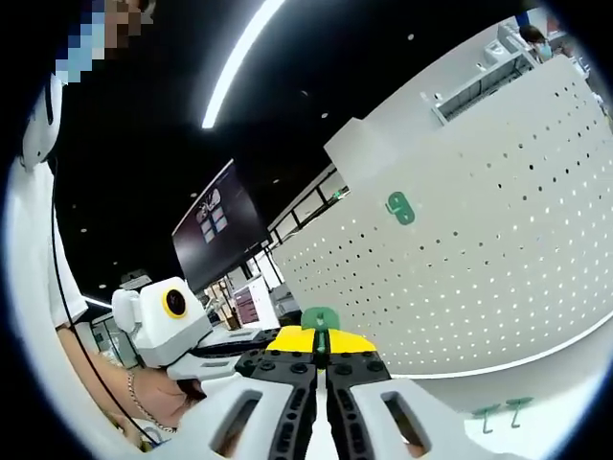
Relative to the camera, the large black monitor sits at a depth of 0.716 m.
